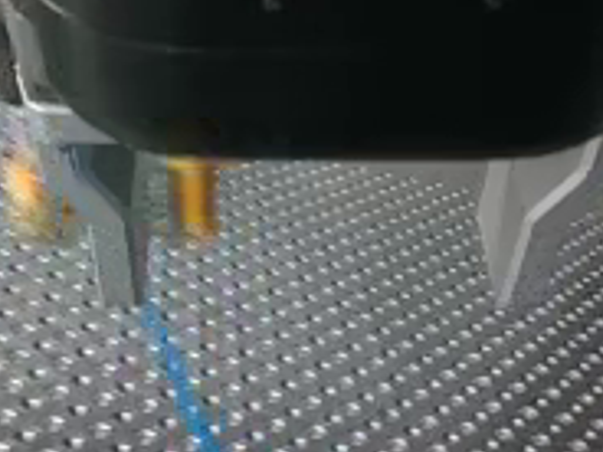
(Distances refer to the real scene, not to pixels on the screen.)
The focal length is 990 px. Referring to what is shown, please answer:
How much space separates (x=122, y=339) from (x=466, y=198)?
332mm

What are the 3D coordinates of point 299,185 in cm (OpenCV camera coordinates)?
(-0.1, -2.8, 66.9)

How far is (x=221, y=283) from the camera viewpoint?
53.8cm

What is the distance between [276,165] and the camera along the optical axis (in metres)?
0.685

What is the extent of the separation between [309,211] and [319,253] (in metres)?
0.051

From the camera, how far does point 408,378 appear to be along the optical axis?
1.678 ft

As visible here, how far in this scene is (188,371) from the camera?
0.466 m

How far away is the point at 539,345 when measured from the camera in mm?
579

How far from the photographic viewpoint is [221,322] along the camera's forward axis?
50.8 centimetres

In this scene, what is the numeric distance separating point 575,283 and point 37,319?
0.355m

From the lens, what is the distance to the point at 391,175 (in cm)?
72.1

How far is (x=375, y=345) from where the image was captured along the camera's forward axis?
0.529m

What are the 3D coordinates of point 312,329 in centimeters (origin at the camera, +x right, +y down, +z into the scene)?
(0.6, 5.4, 52.6)

